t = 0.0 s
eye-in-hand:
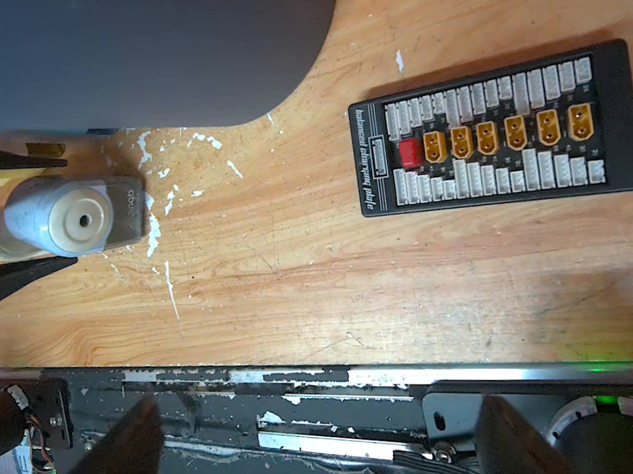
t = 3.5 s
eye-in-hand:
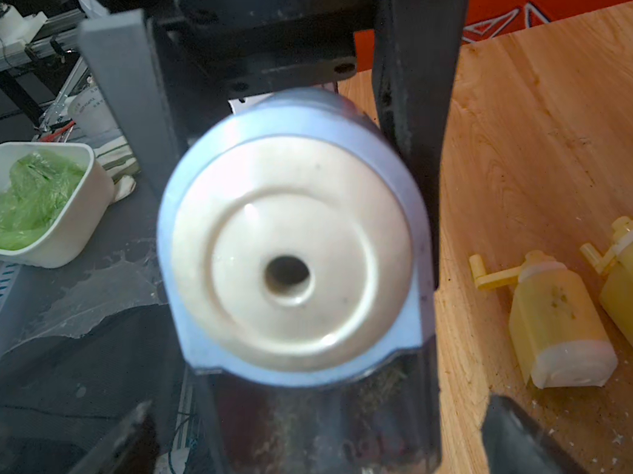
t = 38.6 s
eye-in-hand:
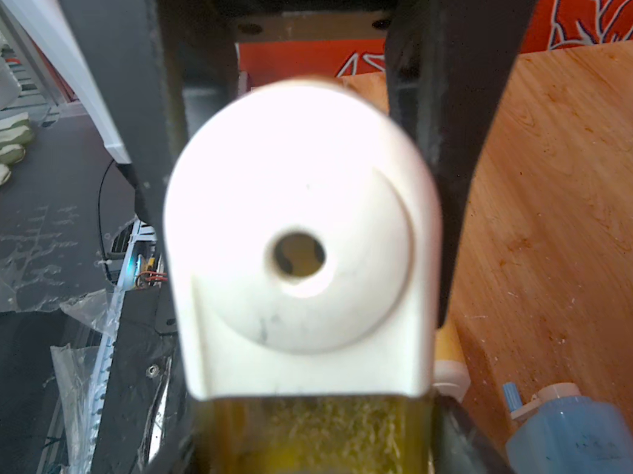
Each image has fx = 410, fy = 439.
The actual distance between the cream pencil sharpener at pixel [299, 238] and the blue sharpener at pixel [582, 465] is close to 266 mm.
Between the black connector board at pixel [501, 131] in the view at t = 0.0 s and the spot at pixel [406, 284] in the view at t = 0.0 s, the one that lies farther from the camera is the spot at pixel [406, 284] in the view at t = 0.0 s.
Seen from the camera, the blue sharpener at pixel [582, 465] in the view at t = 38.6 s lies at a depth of 244 mm.
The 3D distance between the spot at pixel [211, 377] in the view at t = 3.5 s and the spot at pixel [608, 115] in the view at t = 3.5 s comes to 530 mm.
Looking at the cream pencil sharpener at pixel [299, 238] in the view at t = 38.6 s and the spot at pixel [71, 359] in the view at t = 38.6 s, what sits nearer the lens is the cream pencil sharpener at pixel [299, 238] in the view at t = 38.6 s.
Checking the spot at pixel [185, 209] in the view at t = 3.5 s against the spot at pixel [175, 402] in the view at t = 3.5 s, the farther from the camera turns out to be the spot at pixel [175, 402] in the view at t = 3.5 s.
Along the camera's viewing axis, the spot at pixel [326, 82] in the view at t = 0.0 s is 272 mm out.
